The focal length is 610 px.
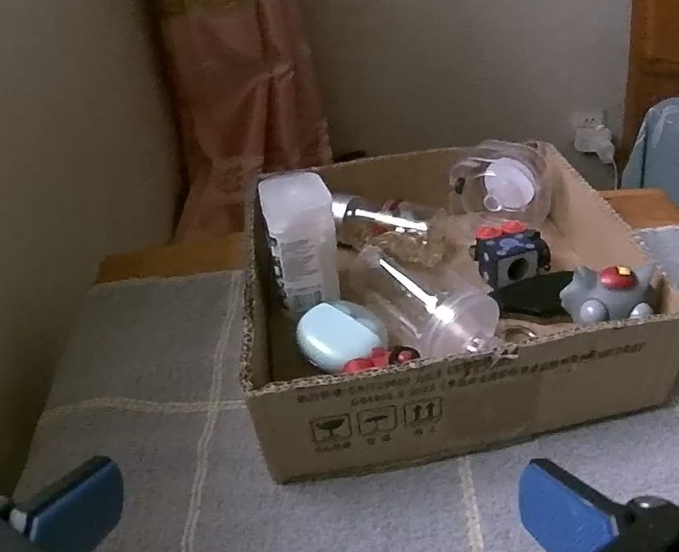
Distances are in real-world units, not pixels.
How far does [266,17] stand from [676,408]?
794 mm

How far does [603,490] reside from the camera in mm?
302

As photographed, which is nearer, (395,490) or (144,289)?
(395,490)

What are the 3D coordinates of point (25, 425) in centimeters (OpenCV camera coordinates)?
(-26.3, 12.2, 45.3)

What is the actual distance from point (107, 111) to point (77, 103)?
0.288 ft

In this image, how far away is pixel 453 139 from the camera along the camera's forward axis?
1.339 meters

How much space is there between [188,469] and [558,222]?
34.6cm

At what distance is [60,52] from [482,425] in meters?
0.565

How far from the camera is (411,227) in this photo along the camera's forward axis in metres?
0.449

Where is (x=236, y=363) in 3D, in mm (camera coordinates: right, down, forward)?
(-71, 60, 413)

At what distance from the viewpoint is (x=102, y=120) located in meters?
0.698

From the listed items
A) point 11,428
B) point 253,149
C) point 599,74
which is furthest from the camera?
point 599,74

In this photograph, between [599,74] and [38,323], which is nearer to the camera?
[38,323]

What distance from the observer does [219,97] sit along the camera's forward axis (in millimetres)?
956

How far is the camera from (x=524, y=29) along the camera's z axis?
119.3cm

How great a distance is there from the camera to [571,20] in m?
1.176

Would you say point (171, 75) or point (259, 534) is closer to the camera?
point (259, 534)

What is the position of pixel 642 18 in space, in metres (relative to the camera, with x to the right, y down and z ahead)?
(0.599, -0.518, 1.029)

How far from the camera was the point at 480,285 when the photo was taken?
17.35 inches

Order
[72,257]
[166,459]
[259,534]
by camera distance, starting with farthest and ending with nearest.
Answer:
[72,257] > [166,459] > [259,534]

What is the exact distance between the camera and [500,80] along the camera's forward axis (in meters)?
1.263

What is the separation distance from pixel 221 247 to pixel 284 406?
27.4cm

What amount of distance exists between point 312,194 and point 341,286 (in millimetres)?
69
